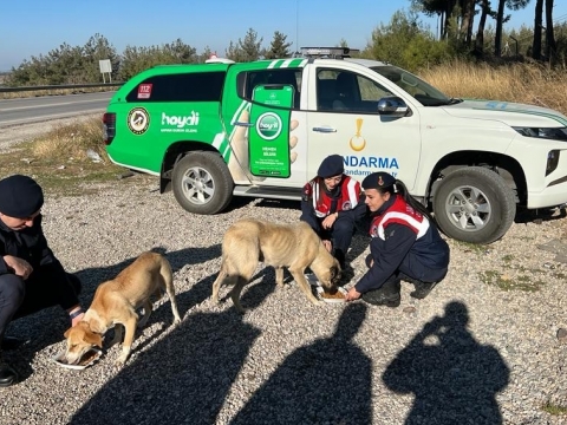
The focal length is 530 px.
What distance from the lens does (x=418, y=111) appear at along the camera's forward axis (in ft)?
18.5

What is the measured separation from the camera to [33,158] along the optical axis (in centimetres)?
1128

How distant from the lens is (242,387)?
337cm

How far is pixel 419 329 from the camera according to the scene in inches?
159

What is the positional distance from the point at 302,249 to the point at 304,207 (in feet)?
2.73

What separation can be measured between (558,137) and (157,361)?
438 cm

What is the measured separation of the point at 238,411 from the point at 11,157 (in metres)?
10.5

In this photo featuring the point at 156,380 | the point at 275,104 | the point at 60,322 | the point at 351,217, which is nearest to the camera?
the point at 156,380

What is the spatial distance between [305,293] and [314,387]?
1291 mm

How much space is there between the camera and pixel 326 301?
178 inches

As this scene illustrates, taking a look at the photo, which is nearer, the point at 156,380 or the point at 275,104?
the point at 156,380

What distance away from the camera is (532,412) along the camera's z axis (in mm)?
3051

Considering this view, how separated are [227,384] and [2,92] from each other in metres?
31.5

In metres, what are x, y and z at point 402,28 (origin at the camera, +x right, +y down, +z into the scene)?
(4.83, -7.48, 21.44)

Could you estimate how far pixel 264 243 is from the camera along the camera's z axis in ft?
14.2

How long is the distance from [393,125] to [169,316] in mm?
3094

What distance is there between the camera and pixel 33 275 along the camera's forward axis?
3.78 m

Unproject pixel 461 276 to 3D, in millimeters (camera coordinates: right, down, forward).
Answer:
(1668, 604, 4945)

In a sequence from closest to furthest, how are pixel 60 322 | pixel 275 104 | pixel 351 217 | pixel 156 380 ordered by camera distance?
pixel 156 380, pixel 60 322, pixel 351 217, pixel 275 104

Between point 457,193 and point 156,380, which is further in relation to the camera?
point 457,193

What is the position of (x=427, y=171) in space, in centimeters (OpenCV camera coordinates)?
(154, -44, 566)

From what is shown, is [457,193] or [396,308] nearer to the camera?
[396,308]

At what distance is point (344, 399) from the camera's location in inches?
127
